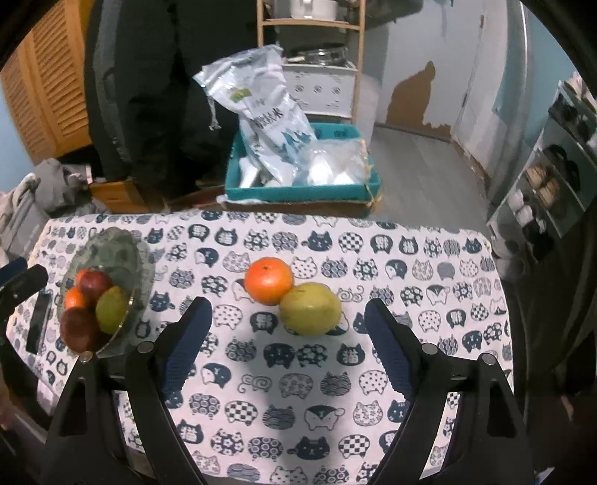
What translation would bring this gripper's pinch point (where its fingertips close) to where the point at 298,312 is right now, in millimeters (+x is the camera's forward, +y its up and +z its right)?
(133, -47, 11)

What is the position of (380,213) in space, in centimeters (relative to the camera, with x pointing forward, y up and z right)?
(92.5, 11.9, 39.1)

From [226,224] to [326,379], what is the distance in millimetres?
288

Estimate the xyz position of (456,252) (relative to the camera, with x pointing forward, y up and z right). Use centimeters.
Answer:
(34.5, -2.1, 31.0)

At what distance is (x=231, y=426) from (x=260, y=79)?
2.168 ft

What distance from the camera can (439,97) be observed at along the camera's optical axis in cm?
109.7

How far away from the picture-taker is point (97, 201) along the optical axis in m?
0.789

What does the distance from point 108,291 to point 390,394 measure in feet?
1.403

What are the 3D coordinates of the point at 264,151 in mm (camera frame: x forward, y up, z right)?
(515, 214, -58)

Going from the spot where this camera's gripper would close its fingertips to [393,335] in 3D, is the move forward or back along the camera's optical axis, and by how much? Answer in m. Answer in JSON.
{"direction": "back", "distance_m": 0.049}

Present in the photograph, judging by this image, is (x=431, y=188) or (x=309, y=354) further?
(x=431, y=188)

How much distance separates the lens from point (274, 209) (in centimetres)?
52.0

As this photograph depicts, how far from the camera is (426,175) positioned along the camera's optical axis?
109.4 cm

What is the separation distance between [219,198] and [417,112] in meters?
1.519

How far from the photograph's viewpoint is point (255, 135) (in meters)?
0.493

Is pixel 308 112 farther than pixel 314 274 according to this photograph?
Yes

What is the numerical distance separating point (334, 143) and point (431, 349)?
47.6cm

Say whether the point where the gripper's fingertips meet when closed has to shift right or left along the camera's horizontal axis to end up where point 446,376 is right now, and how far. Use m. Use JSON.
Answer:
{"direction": "right", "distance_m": 0.052}

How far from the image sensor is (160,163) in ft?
1.767

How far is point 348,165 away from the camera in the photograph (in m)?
0.498

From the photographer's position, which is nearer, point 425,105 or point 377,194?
point 377,194

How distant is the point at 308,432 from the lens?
0.208 meters

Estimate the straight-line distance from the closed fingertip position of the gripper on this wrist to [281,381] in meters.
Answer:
0.194

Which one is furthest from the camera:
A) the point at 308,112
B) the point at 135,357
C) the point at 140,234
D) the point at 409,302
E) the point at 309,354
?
the point at 308,112

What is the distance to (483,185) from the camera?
1.071 meters

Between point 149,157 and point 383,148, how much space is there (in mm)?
1235

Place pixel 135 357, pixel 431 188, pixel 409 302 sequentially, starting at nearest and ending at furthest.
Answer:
1. pixel 135 357
2. pixel 409 302
3. pixel 431 188
